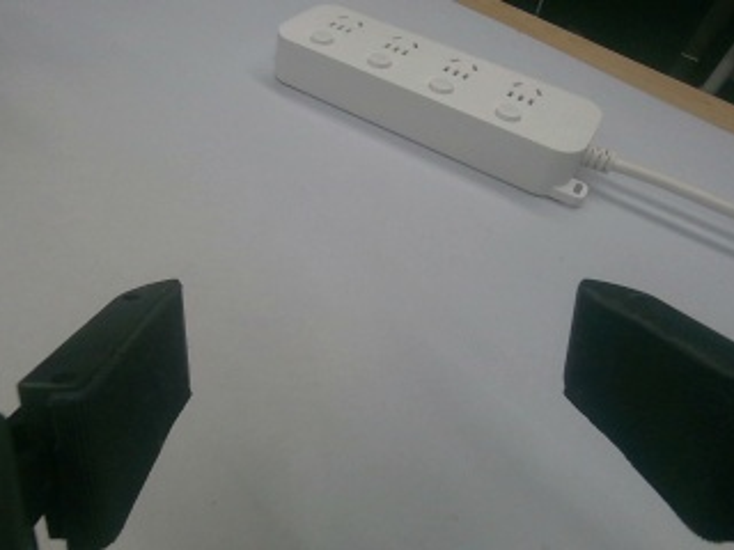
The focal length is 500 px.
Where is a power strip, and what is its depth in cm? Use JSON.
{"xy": [501, 120], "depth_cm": 26.9}
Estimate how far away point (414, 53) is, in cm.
30.8
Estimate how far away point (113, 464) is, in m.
0.067
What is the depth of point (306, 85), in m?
0.318
